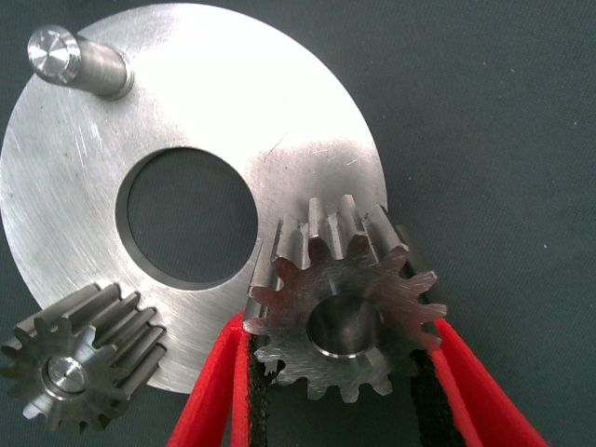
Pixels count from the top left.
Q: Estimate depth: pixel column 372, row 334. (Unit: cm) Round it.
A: 7 cm
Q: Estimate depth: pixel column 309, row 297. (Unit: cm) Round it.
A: 7 cm
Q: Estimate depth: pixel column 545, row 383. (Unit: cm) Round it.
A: 14 cm
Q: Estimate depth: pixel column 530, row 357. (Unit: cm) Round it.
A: 14 cm
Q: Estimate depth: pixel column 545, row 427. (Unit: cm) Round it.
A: 14 cm
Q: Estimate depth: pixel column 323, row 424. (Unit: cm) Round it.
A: 15 cm
